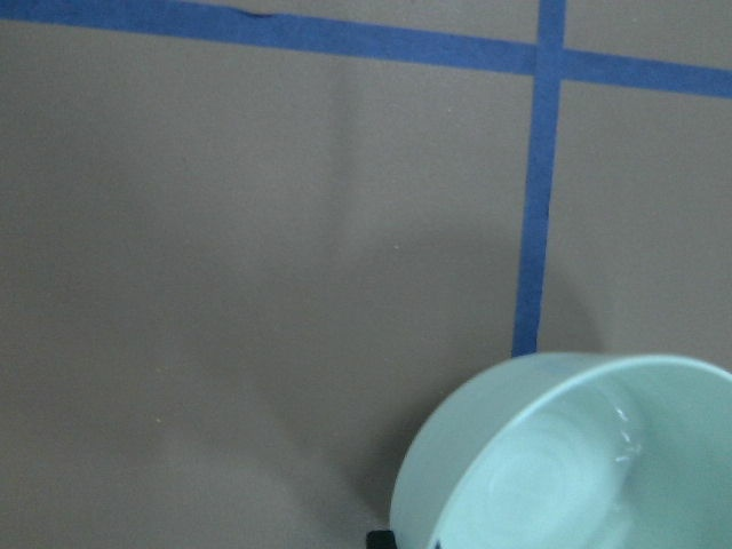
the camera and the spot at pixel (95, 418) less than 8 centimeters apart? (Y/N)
N
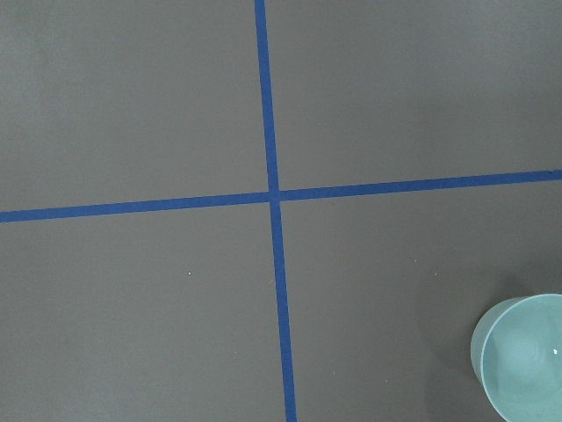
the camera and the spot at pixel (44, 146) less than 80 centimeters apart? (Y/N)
Y
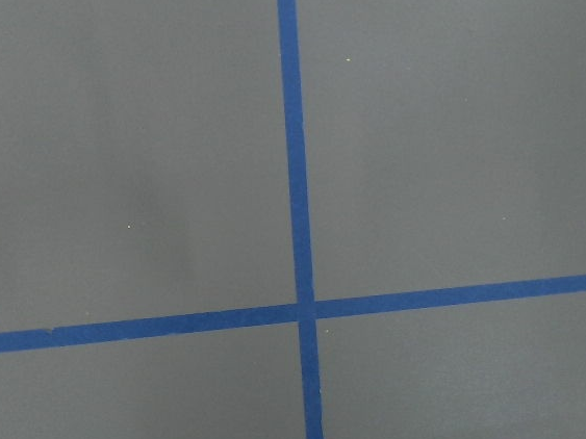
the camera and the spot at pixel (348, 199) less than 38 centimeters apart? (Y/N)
Y
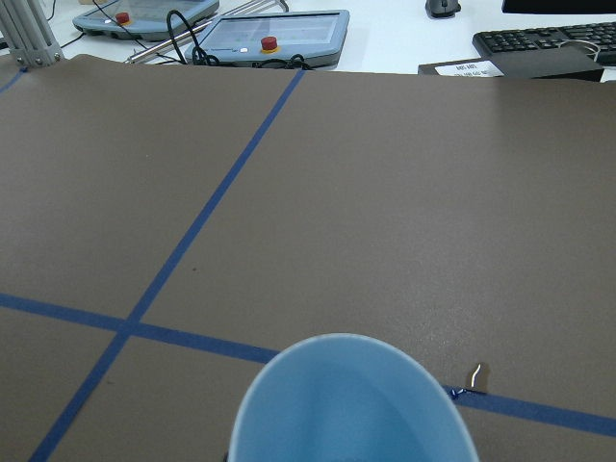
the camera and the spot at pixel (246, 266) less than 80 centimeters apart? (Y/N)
Y
